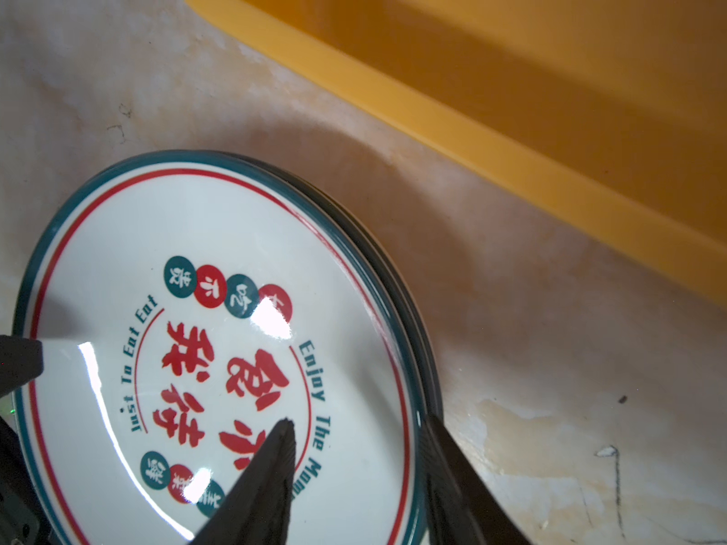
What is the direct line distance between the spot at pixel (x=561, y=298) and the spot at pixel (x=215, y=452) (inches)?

6.4 inches

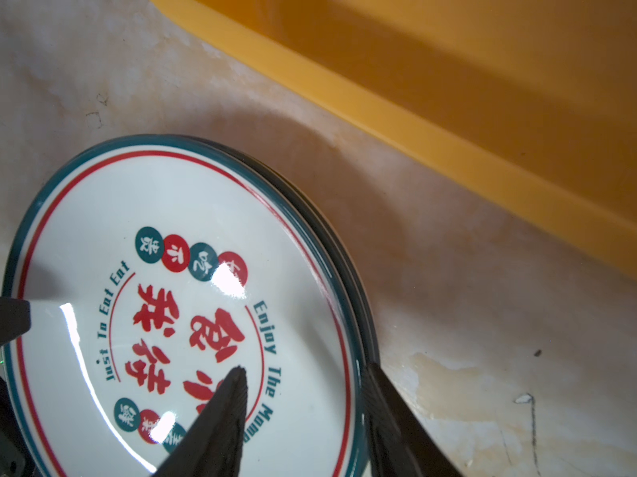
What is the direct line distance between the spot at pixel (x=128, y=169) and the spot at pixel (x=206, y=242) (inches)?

1.9 inches

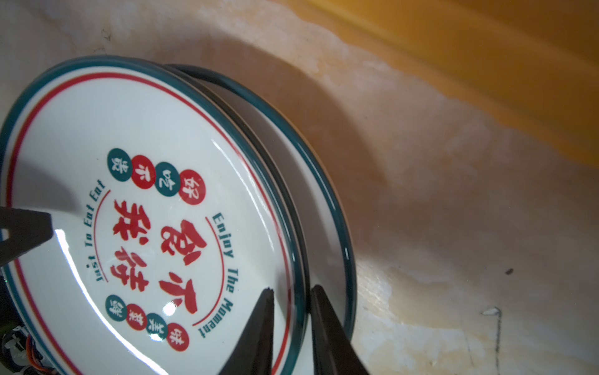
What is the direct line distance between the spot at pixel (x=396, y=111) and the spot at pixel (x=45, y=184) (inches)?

8.0 inches

